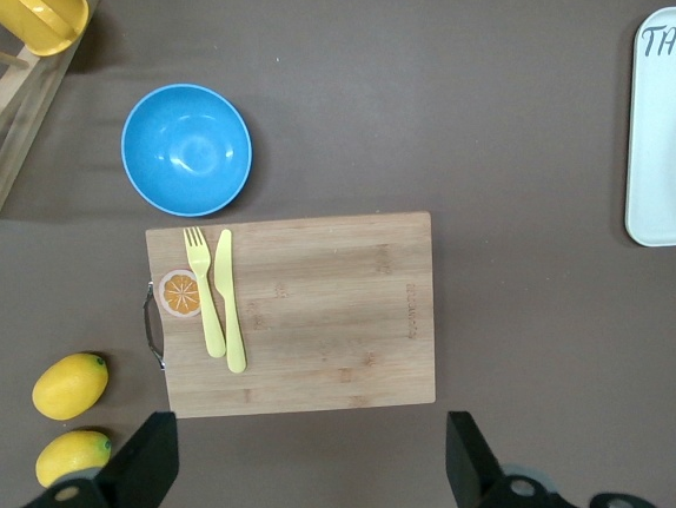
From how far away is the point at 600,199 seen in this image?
534mm

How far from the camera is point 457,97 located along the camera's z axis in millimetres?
513

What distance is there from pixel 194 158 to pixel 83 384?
11.39 inches

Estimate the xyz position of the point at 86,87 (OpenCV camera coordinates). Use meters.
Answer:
(-0.283, -0.187, 0.509)

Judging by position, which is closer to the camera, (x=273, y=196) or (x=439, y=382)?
(x=273, y=196)

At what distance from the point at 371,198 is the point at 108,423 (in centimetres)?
43.7

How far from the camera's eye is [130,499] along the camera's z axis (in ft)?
0.389

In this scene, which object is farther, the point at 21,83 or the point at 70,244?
the point at 70,244

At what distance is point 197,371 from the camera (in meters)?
0.557

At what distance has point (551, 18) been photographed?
49.8 centimetres

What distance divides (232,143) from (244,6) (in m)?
0.150

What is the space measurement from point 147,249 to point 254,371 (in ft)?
0.639

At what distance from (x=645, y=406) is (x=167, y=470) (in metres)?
0.639

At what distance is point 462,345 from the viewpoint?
0.566m

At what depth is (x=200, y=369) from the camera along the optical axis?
0.556 m

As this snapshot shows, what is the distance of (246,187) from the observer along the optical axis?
53.1 centimetres

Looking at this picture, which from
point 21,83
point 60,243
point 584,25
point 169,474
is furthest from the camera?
point 60,243

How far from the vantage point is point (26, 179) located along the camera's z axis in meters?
0.527

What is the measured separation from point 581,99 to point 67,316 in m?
0.660

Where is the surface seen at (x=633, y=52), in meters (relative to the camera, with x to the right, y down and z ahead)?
(0.333, -0.227, 0.505)

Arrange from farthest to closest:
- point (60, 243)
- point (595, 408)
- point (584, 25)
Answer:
point (595, 408)
point (60, 243)
point (584, 25)

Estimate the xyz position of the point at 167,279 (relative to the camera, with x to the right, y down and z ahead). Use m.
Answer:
(-0.198, 0.030, 0.533)

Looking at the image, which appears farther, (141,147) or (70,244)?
(70,244)
